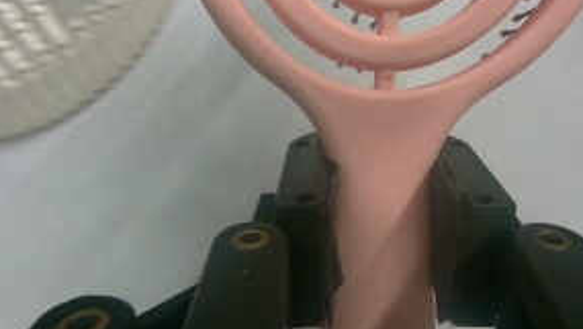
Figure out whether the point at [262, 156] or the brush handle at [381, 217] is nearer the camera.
the brush handle at [381, 217]
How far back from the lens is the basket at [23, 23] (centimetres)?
15.5 centimetres
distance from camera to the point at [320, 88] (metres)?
0.080 metres
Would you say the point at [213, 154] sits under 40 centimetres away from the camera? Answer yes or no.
yes
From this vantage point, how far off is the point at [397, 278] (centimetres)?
9.0 centimetres
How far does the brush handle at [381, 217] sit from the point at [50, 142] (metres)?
0.164 metres
